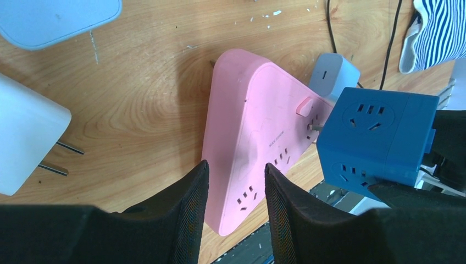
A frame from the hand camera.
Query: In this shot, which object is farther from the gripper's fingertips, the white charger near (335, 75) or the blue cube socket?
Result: white charger
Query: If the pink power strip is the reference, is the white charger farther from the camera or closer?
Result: farther
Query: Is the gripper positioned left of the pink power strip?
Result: Yes.
